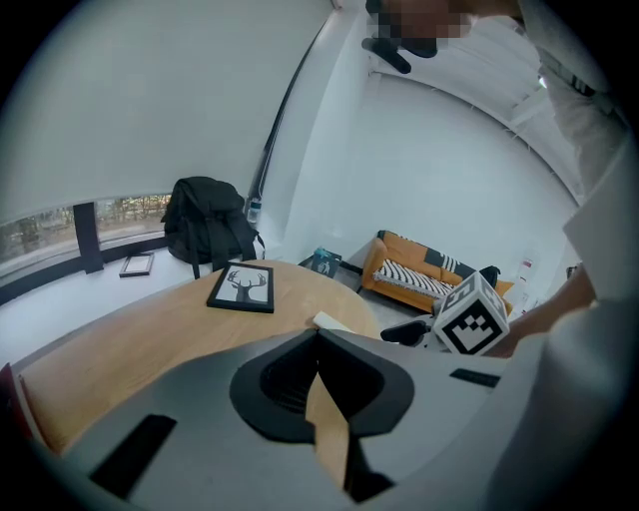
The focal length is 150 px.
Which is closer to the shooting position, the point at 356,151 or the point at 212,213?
the point at 212,213

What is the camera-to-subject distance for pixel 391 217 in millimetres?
1617

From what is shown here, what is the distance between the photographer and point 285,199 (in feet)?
2.948

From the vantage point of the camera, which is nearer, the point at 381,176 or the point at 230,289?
the point at 230,289

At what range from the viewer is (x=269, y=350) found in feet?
0.240

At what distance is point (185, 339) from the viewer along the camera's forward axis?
19.5 centimetres

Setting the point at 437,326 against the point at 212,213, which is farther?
the point at 212,213

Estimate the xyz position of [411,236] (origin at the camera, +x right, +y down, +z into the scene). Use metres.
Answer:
(1.141, -0.276, 1.596)

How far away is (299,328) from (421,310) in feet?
5.406

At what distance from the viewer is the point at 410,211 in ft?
5.013

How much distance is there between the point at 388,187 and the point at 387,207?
232mm

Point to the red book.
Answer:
[8,400]

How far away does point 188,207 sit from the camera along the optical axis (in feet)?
1.444

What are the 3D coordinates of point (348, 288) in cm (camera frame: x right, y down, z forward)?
(12.4, 10.9, 54.2)

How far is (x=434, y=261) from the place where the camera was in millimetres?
1472

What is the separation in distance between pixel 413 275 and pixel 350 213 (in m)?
0.996

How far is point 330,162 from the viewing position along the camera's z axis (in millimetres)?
1191

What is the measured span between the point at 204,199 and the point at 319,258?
1.004m
